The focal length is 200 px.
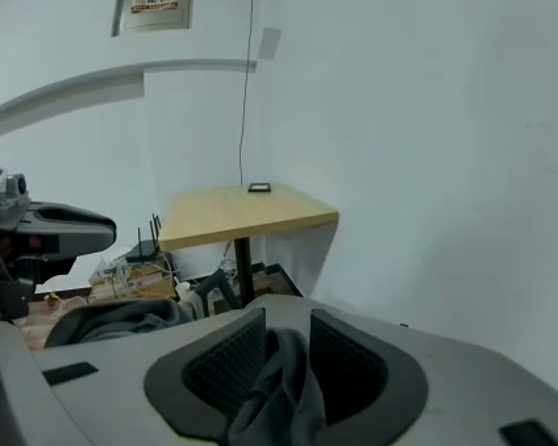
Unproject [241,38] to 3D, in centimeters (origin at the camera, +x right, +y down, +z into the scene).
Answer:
(-24.1, -107.4, 89.1)

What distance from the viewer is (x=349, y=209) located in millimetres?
684

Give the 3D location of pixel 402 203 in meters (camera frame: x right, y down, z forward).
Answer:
(0.327, -0.049, 0.472)

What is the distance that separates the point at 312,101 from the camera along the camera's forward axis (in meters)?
0.74

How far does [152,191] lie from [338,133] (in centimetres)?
117.3

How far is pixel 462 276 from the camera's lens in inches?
13.33

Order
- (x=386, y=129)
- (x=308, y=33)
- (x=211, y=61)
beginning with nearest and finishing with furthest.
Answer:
1. (x=386, y=129)
2. (x=308, y=33)
3. (x=211, y=61)

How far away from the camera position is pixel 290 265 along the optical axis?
4.324 feet

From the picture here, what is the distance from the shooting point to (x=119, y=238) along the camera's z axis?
3.909ft

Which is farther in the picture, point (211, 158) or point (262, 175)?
point (262, 175)

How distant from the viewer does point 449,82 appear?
0.884ft

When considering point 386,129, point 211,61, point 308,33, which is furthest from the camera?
point 211,61

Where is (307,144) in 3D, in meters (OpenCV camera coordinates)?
(0.126, -0.358, 0.852)

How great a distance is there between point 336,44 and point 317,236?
79.6cm

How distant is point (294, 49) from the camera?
767 millimetres

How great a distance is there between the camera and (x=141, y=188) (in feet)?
3.76

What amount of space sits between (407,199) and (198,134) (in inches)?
45.15

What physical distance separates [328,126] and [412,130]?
36.0cm

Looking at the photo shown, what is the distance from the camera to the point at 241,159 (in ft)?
4.09

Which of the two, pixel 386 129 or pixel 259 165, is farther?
pixel 259 165

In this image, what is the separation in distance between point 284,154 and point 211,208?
53.5cm

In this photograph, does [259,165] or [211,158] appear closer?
[211,158]

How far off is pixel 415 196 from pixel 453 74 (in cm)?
29.6
